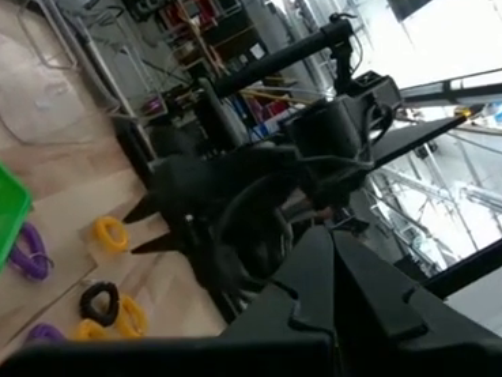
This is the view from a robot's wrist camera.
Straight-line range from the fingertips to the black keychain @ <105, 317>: 39.6 centimeters.
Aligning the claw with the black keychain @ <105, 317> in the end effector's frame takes 19.7 centimeters left and 22.6 centimeters down.
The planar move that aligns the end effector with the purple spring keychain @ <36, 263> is 23.7 centimeters left and 15.0 centimeters down.
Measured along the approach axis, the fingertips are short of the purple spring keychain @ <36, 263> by 23.4 centimeters.
